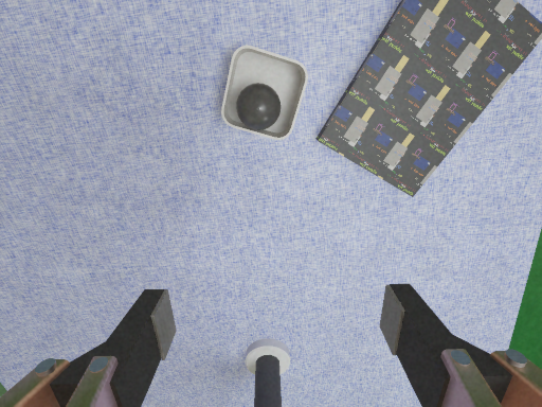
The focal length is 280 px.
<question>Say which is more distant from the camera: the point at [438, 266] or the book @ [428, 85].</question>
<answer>point at [438, 266]</answer>
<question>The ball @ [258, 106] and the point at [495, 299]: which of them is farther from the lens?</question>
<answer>point at [495, 299]</answer>
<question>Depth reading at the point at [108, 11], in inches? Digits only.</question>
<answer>13.3</answer>
